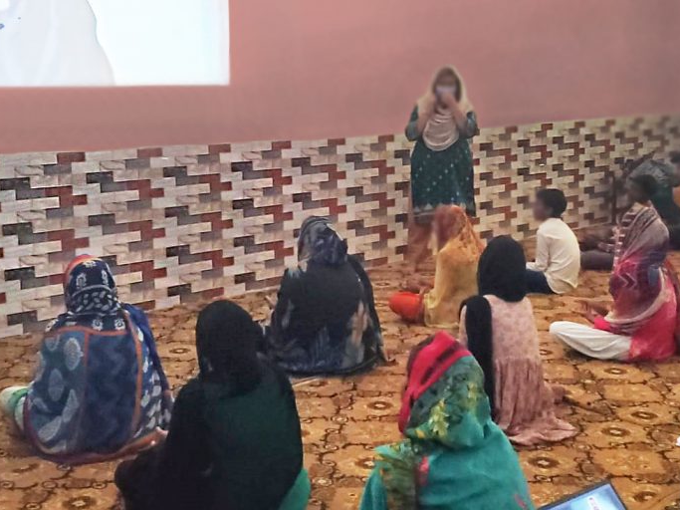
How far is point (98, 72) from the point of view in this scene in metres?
5.11

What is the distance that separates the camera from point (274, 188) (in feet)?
19.3

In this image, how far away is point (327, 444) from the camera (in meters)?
3.44

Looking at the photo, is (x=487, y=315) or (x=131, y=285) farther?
(x=131, y=285)

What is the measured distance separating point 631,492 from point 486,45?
4.75m

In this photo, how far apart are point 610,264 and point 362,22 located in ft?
8.25

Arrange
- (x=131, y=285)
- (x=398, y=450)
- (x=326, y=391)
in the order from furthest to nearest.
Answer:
(x=131, y=285) > (x=326, y=391) > (x=398, y=450)

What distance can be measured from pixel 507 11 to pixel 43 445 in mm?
5294

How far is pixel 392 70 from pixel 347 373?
3.03 m

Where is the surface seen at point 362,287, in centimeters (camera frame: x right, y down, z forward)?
(11, 15, 417)

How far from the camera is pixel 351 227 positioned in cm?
641

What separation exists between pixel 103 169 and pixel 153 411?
7.15ft

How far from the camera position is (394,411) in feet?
12.3

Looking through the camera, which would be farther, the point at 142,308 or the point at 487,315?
the point at 142,308

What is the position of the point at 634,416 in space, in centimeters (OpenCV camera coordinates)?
(123, 68, 367)

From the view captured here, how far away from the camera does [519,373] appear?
134 inches

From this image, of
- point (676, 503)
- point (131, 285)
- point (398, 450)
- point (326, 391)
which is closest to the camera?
point (398, 450)

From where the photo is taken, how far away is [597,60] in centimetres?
791

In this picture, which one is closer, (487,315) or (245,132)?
(487,315)

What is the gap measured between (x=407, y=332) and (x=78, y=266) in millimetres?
2202

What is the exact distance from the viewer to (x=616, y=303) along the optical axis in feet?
14.2

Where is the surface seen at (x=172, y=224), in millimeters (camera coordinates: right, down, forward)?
(-1033, -188, 5464)

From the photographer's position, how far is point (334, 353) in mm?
4142
